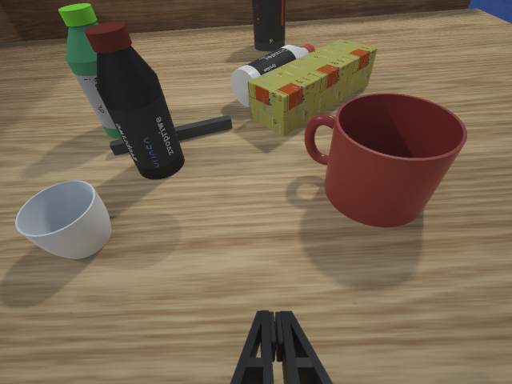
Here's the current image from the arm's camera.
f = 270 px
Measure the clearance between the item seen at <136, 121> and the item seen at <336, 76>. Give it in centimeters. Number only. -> 10.5
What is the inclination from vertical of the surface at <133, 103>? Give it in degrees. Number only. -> 0
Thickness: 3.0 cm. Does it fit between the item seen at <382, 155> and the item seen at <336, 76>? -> Yes
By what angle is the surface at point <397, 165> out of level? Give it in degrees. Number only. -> 90
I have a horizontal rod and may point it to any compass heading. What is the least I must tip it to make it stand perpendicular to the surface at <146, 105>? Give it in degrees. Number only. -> 1
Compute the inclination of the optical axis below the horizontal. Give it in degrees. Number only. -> 47
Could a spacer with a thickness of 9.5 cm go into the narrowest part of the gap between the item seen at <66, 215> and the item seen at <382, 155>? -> Yes
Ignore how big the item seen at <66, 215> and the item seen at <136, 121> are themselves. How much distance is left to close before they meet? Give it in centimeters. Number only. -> 5.4
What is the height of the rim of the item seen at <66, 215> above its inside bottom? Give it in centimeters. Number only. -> 4.0
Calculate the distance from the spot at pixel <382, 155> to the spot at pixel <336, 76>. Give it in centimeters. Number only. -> 19.8
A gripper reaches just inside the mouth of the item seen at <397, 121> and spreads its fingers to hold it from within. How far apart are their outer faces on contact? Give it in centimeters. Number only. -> 8.7
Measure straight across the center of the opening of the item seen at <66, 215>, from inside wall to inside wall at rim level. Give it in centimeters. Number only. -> 5.4
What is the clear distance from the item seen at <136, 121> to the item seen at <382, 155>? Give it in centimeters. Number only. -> 13.1
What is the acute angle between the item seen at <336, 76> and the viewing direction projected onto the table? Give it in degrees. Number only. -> 51
